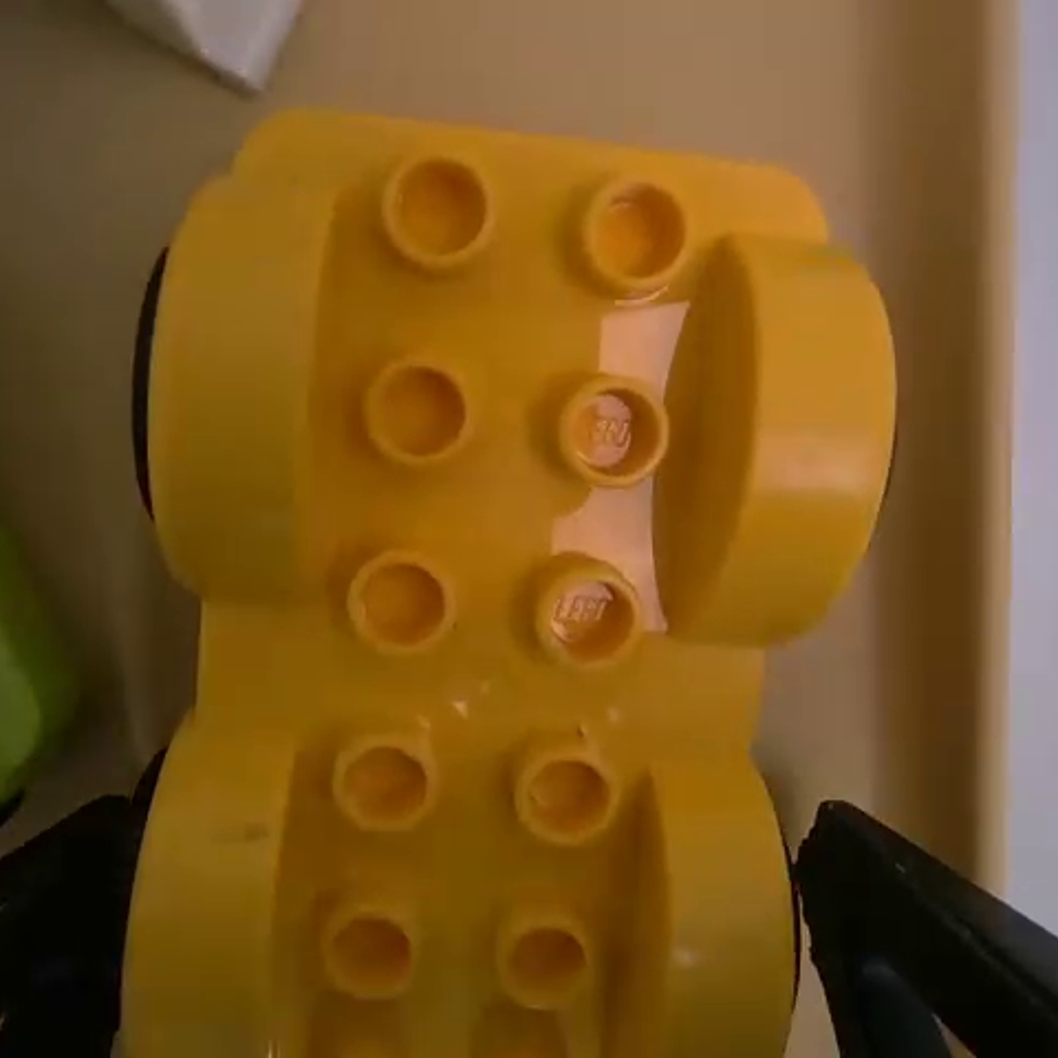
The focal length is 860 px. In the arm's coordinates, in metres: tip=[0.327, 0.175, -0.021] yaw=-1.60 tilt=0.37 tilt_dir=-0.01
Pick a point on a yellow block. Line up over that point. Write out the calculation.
Yellow block: pixel (523, 417)
Going straight down, the gripper lands at: (470, 849)
Offset right in the picture ≈ 0.005 m
Offset up in the picture ≈ 0.047 m
Picture right, in the arm's axes = (cos(yaw), sin(yaw)) = (cos(-1.60), sin(-1.60)) = (-0.029, -1.000)
Picture up, in the arm's axes = (-sin(yaw), cos(yaw)) = (1.000, -0.029)
Move = offset right * picture right + offset up * picture up = 0.005 * (-0.029, -1.000) + 0.047 * (1.000, -0.029) = (0.047, -0.006) m
New position = tip + move = (0.327, 0.175) + (0.047, -0.006) = (0.374, 0.169) m
Length of the move = sqrt(0.047^2 + (-0.006)^2) = 0.047 m
Lined up before moving (within 0.02 m)? 0.047 >= 0.02, so no
